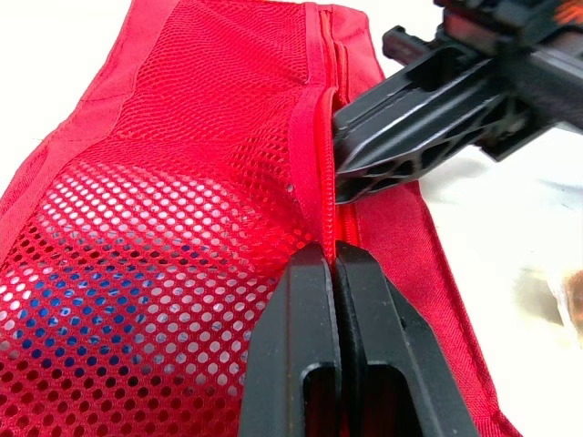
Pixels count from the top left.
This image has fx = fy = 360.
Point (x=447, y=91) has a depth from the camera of 11.2 centimeters.
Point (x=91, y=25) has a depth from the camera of 23.8 centimeters.
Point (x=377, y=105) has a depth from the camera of 11.7 centimeters.
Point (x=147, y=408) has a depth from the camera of 8.9 centimeters.
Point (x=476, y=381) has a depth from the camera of 11.0 centimeters.
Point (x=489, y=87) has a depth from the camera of 11.1 centimeters.
